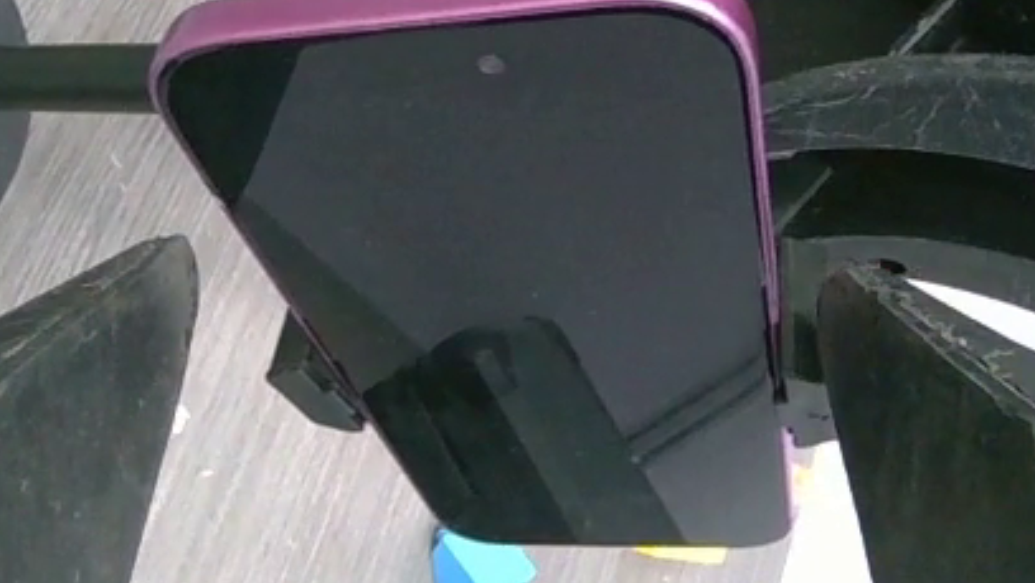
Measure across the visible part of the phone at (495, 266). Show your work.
True size ≈ 7.0 cm
Opposite edges: (277, 286), (770, 242)
Apparent size = √((770 − 277)² + (286 − 242)²) = 495 px
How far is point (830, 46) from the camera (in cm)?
16.9
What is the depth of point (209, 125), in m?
0.133
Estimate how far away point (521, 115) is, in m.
0.127
